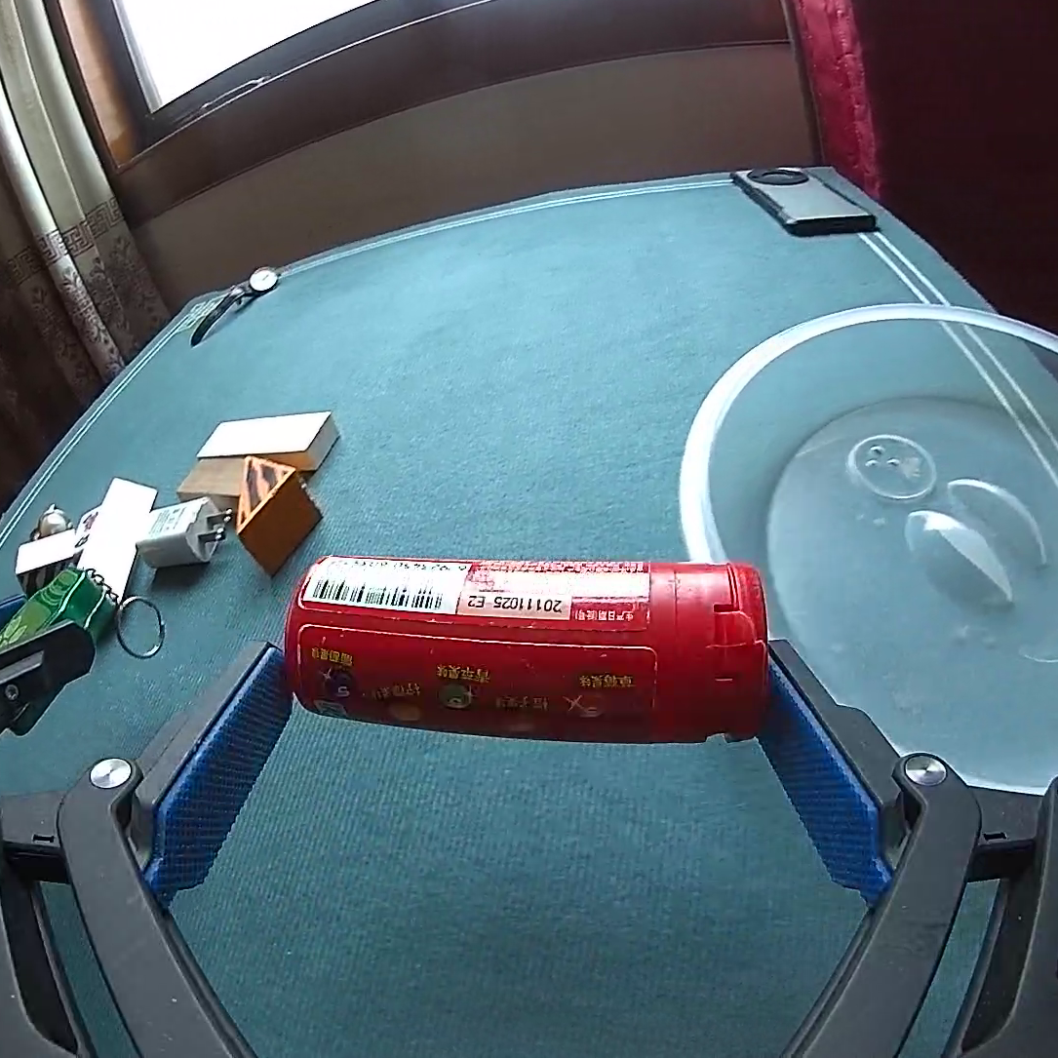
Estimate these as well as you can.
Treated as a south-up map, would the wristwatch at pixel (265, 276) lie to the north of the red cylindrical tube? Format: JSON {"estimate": "no"}
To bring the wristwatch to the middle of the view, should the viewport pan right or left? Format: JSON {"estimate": "left"}
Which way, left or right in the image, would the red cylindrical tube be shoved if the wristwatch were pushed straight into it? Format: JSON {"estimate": "right"}
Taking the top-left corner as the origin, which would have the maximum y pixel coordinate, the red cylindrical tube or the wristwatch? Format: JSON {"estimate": "the red cylindrical tube"}
